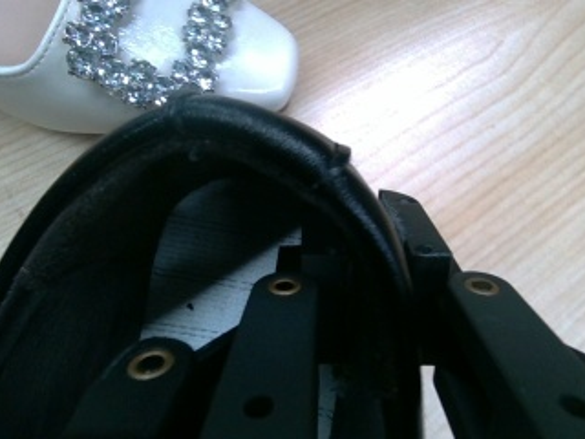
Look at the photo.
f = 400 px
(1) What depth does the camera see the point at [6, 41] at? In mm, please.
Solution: 159
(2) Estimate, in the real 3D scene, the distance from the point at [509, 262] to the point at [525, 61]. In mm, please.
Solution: 90
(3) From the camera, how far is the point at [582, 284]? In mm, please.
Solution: 155
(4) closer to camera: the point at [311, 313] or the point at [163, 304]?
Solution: point at [311, 313]
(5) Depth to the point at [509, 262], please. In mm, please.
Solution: 155
